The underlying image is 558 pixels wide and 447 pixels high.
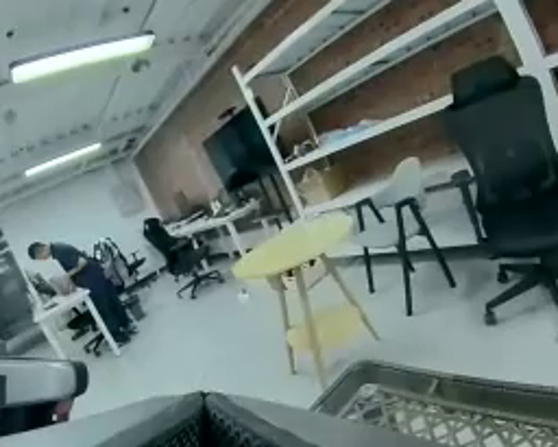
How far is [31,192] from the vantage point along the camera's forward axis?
5.00 m

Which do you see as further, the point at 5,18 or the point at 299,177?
the point at 299,177

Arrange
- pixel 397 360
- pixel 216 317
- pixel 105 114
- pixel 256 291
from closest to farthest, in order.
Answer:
pixel 397 360 → pixel 216 317 → pixel 256 291 → pixel 105 114

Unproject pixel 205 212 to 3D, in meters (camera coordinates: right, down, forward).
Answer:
(-1.150, -0.179, 5.100)

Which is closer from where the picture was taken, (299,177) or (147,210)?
(299,177)

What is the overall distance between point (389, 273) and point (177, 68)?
3.82 metres

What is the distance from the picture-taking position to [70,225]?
17.604ft

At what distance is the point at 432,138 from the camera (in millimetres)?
2533

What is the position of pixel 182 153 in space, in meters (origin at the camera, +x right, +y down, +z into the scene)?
(-1.557, -1.159, 5.126)

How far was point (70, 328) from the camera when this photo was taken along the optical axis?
10.262ft

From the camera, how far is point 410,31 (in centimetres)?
172.3

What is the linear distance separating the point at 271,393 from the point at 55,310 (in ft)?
7.19

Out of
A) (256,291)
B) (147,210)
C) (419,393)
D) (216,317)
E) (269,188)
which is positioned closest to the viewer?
(419,393)

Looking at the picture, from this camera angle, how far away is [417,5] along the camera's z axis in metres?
2.16

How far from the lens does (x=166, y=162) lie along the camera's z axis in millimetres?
5585

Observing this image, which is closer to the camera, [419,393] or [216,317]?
[419,393]

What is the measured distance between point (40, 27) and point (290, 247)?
2.56 metres

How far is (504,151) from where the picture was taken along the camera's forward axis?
4.915 feet

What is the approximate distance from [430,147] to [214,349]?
2328 millimetres

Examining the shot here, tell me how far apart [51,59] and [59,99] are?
5.585 feet

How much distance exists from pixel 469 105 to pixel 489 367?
1.20 metres

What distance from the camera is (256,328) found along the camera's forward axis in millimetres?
2493

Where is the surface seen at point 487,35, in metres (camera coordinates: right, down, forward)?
(1.442, -1.243, 1.950)
